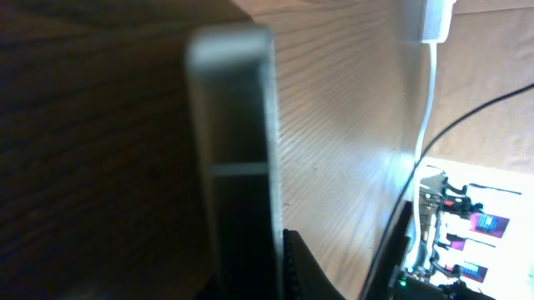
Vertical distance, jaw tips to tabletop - 1.9 centimetres.
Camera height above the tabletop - 6.7 centimetres.
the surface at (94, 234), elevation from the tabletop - 0.0 centimetres.
